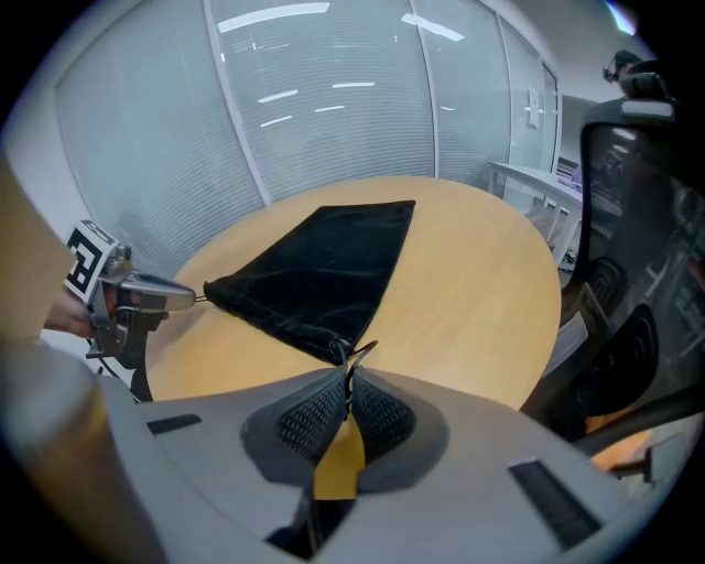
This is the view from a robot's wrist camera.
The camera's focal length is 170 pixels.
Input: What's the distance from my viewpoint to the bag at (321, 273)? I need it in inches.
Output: 7.9
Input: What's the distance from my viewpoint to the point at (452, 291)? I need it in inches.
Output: 5.9
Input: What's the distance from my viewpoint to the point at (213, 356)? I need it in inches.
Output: 5.7
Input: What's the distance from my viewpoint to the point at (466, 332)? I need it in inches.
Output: 4.6
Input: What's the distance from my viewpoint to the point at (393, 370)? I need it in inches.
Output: 4.4
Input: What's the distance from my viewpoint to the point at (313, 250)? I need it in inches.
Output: 9.9
